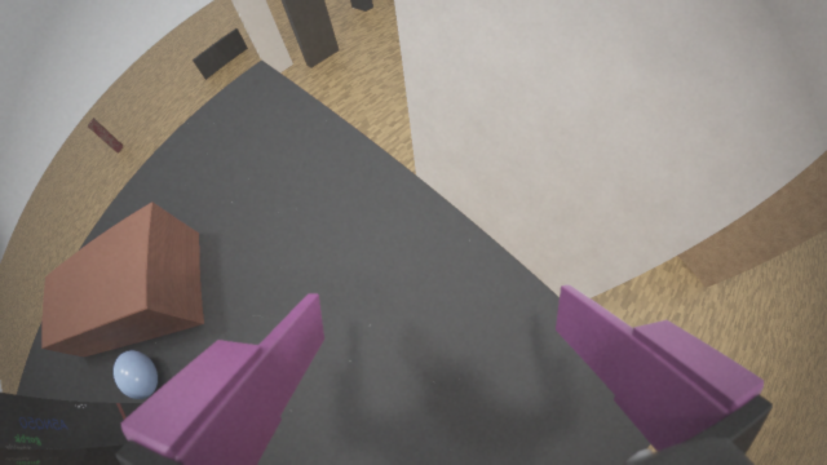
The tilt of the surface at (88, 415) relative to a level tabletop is 90°.
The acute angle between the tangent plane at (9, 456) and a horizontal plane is 90°.
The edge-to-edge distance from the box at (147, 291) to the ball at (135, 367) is 12 millimeters.
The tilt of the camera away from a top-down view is 23°.
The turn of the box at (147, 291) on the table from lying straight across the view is 18°.
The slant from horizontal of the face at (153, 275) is 89°.
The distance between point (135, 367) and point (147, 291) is 76 millimeters.
